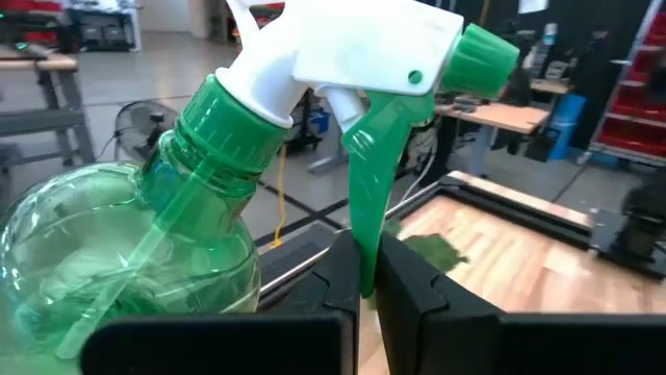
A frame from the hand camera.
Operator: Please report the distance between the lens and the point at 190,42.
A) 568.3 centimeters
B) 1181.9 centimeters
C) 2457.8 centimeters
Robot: A)
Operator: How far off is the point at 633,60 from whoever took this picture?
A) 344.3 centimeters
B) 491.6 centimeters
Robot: A)
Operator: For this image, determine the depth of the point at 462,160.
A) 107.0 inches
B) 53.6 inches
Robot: A)
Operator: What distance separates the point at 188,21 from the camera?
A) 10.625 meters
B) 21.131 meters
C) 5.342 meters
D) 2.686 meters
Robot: C)
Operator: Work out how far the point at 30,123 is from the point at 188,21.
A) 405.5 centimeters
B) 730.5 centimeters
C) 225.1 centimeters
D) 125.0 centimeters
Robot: A)
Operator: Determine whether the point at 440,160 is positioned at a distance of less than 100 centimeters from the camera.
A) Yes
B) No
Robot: B)
